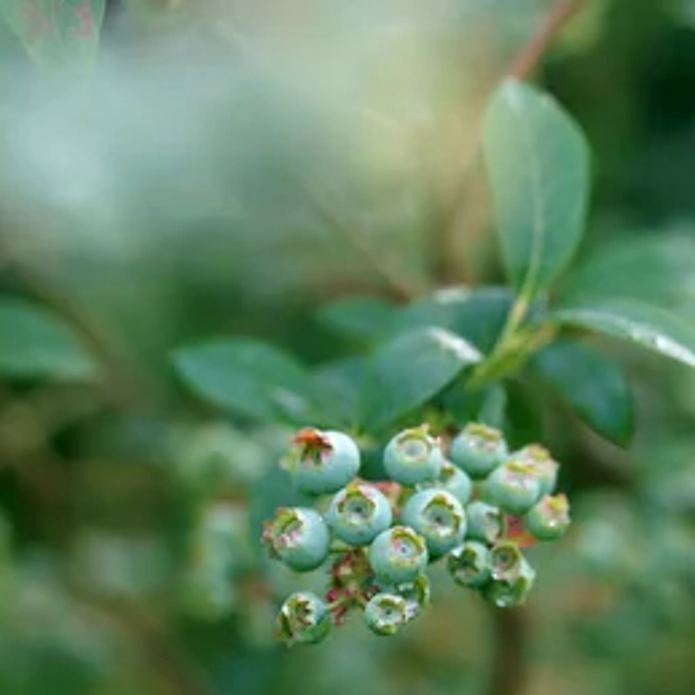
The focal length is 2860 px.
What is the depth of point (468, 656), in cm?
75.9
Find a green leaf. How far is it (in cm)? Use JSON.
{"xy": [535, 183], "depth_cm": 42.7}
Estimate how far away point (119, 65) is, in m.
0.526
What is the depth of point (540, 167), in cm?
42.8
